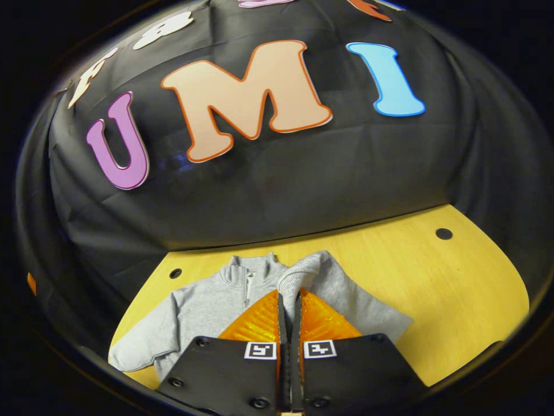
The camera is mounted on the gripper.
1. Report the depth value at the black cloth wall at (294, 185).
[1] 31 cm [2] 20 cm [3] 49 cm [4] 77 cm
[3]
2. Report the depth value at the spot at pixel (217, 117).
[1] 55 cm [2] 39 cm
[2]
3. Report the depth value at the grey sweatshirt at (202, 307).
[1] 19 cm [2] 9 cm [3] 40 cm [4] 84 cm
[3]
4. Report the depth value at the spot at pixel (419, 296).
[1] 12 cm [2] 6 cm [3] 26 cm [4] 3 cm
[3]
